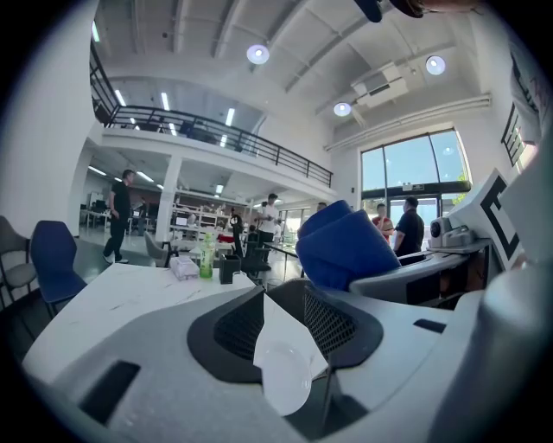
Is the spot at column 282, row 188 or the spot at column 294, row 292 the nearer one? spot at column 294, row 292
Is the spot at column 168, row 285 or the spot at column 247, row 162 the nearer one? spot at column 168, row 285
Is the spot at column 352, row 119 or the spot at column 390, row 181 the nearer one? spot at column 390, row 181
The spot at column 247, row 162 and the spot at column 372, row 210: distance (m)? Number only. 4.28
Checking: how far is the spot at column 372, row 210 from my camera right now (m)? Number only. 3.99
Judging from the image, how far is the spot at column 352, row 119 from the spot at column 168, row 285 (m)? Number only. 6.85
